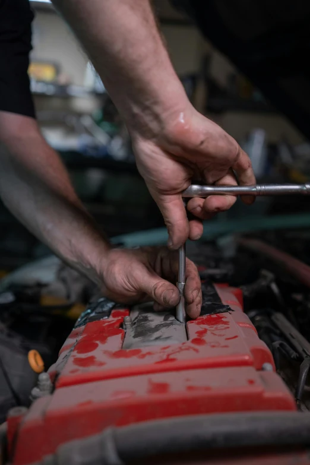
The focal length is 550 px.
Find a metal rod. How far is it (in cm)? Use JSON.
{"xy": [182, 284], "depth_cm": 74.0}
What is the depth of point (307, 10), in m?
1.051
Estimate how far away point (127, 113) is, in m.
0.676
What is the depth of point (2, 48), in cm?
95.2
